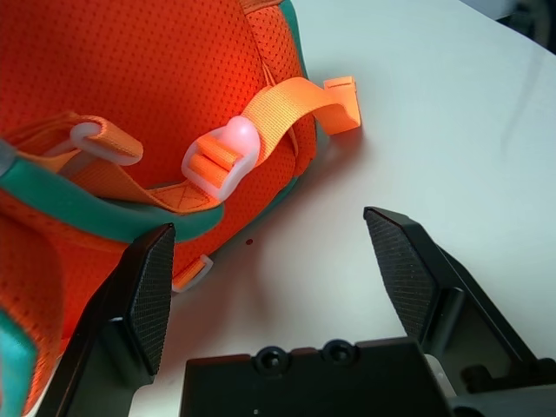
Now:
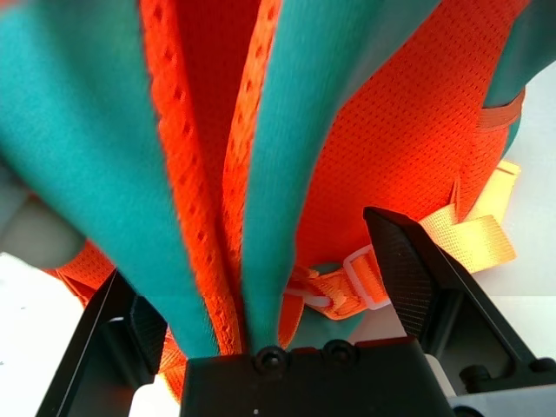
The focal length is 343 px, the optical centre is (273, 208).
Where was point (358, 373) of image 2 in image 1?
on the gripper
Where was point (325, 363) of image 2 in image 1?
on the gripper
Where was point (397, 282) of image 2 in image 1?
on the gripper
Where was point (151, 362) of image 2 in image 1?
on the gripper
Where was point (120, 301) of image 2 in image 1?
on the gripper
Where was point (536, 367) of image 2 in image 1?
on the gripper
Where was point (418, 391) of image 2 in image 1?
on the gripper
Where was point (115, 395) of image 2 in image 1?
on the gripper
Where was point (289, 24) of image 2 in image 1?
out of view
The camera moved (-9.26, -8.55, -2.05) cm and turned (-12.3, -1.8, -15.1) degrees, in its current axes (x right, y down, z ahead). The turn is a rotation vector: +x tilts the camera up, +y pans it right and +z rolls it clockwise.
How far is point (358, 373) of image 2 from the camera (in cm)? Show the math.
In image 1: it moves with the camera, so can't triangulate
Estimated depth ~ 6.4 cm
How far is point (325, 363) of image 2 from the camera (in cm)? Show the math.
In image 1: it moves with the camera, so can't triangulate
Estimated depth ~ 6.6 cm
